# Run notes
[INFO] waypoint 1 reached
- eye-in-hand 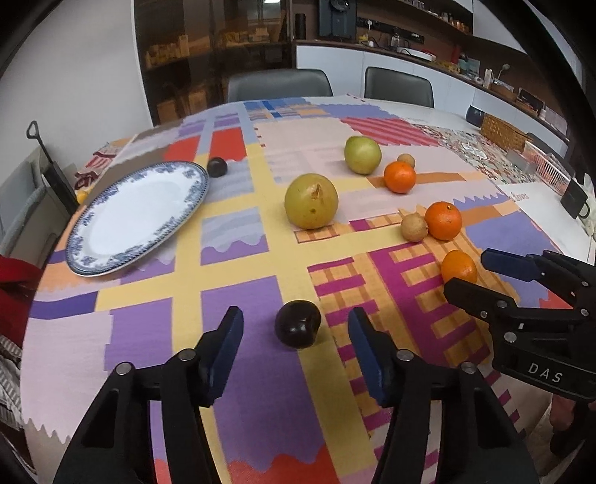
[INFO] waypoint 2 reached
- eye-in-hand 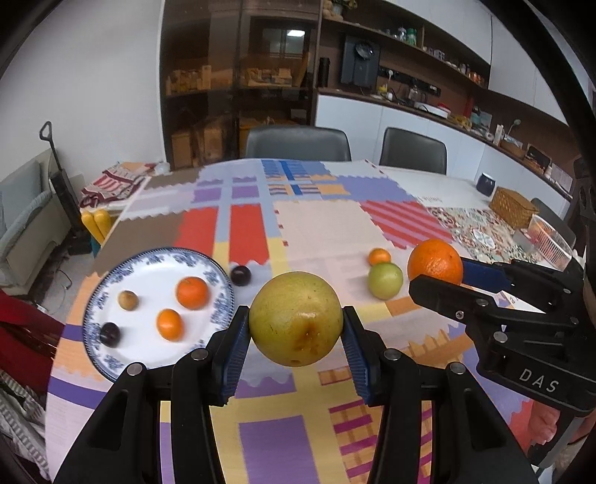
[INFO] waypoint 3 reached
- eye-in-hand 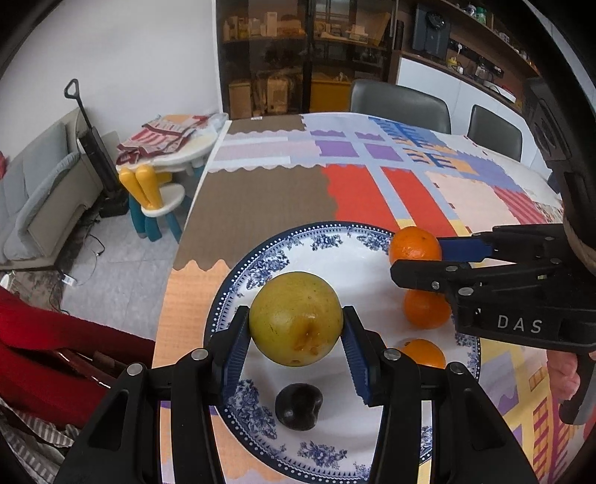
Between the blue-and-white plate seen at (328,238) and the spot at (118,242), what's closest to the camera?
blue-and-white plate seen at (328,238)
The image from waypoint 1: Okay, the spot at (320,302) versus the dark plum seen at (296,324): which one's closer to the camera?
dark plum seen at (296,324)
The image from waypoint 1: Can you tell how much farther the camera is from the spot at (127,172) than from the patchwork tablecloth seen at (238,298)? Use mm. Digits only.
166
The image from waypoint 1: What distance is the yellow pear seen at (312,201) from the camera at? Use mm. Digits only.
178
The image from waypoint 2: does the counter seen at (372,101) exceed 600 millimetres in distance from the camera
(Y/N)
Y
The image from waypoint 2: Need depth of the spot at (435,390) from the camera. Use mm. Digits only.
62
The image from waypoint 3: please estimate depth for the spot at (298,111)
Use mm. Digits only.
1068
